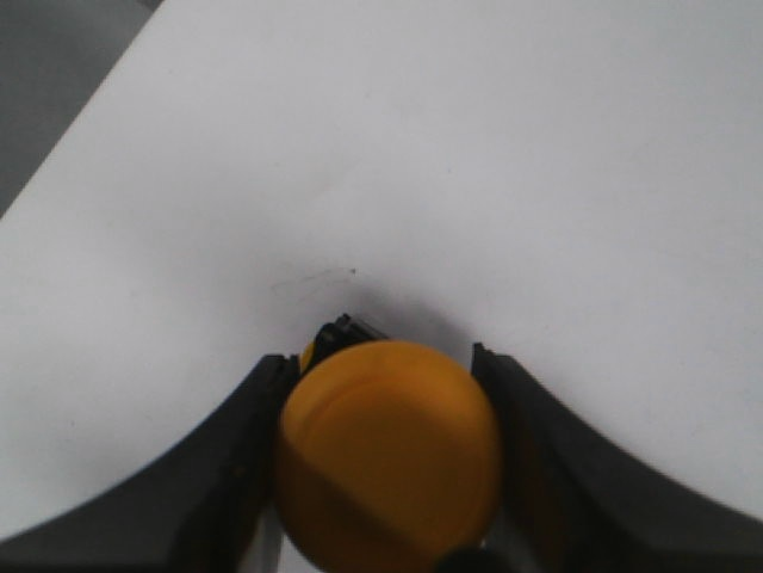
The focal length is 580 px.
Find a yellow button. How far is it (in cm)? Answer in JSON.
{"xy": [388, 448], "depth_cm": 9.5}
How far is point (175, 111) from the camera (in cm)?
17.4
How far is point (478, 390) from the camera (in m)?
0.102
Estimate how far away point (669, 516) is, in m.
0.067
